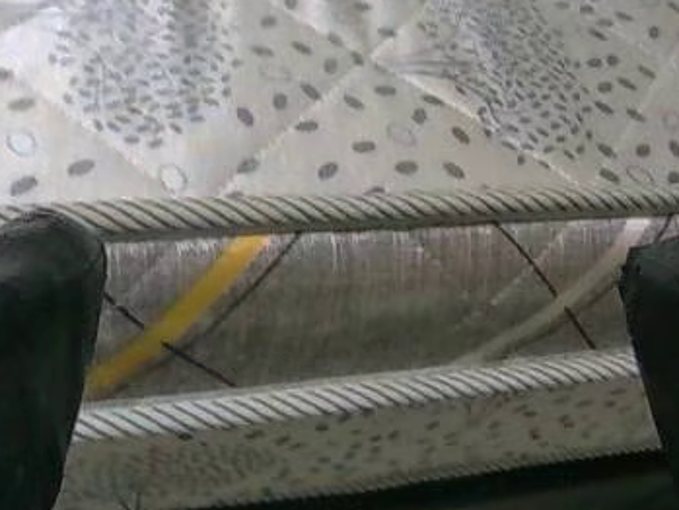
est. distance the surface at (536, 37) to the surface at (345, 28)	8.9 centimetres
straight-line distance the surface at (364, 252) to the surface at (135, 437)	10.6 centimetres
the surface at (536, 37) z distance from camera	34.9 centimetres
